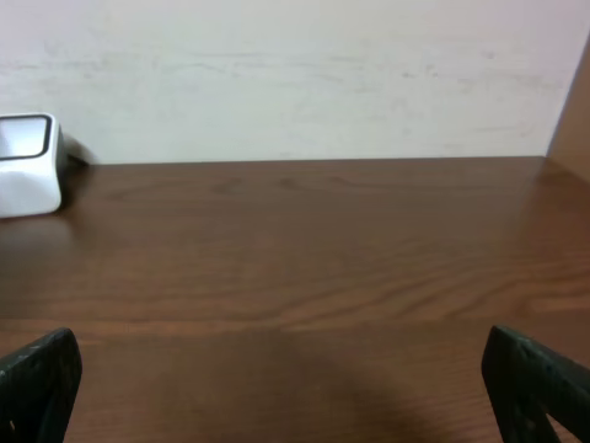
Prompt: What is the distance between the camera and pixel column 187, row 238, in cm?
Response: 42.1 cm, roughly.

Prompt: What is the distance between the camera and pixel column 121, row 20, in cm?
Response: 47.8 cm, roughly.

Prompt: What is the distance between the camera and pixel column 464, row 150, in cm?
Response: 64.2 cm, roughly.

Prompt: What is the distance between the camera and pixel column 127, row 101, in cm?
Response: 52.7 cm, roughly.

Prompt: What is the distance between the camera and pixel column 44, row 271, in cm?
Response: 36.1 cm, roughly.

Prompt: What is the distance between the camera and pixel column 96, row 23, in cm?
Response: 47.6 cm, roughly.

